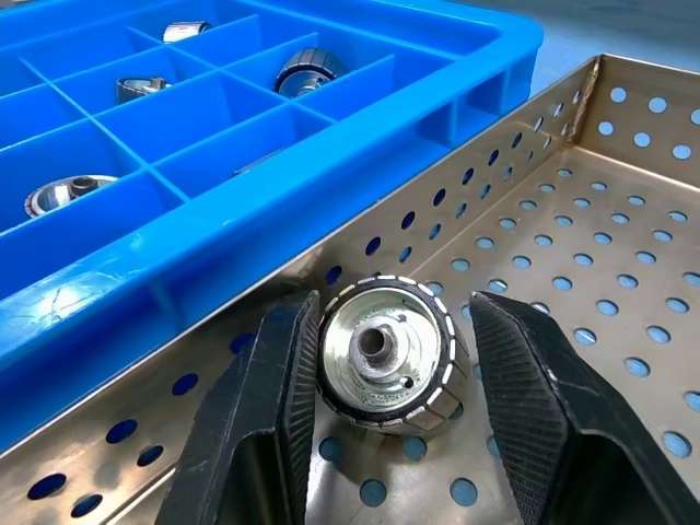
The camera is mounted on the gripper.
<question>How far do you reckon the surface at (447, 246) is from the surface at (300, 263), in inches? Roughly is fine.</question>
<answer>About 3 inches</answer>
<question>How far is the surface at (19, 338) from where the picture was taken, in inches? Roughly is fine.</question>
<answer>About 3 inches</answer>
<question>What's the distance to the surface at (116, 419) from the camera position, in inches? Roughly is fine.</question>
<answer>About 3 inches</answer>
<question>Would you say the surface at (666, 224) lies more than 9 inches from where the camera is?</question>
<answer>Nope</answer>
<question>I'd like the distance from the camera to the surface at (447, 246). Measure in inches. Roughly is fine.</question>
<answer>About 6 inches</answer>
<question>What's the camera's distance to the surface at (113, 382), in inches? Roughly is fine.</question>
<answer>About 3 inches</answer>
